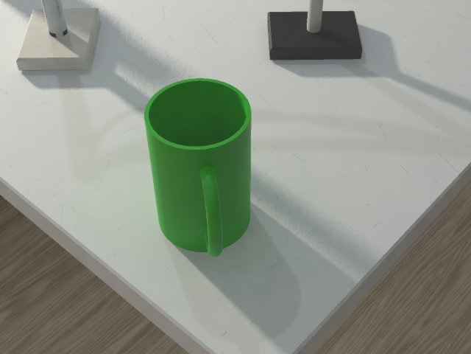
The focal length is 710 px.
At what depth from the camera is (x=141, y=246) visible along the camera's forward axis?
54.2cm

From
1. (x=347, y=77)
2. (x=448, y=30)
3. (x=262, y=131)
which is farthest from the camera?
(x=448, y=30)

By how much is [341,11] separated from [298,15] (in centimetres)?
4.4

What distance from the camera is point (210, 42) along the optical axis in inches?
28.27

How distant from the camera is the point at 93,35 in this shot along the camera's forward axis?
709 mm

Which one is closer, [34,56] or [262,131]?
[262,131]

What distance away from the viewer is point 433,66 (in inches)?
27.06

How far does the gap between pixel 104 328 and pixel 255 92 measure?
87.0cm

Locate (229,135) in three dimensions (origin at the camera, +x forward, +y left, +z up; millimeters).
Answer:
(535, 5, 31)

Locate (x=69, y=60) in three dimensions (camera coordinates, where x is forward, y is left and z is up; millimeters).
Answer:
(679, 159, 111)

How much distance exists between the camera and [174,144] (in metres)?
0.461

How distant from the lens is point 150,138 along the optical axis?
1.559 feet

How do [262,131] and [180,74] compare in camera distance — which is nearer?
[262,131]

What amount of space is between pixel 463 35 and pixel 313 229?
30.3cm

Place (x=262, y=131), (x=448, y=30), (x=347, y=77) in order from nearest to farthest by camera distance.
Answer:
(x=262, y=131)
(x=347, y=77)
(x=448, y=30)

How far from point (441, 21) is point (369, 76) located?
124 mm

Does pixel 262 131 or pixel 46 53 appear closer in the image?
pixel 262 131

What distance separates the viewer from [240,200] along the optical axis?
1.689 ft

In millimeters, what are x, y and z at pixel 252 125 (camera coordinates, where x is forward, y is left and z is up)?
(634, -15, 46)

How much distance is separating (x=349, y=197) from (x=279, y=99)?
0.131 metres

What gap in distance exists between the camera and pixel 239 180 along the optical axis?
499mm

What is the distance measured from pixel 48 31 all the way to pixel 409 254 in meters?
1.030

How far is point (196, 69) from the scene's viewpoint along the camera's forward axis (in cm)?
68.8
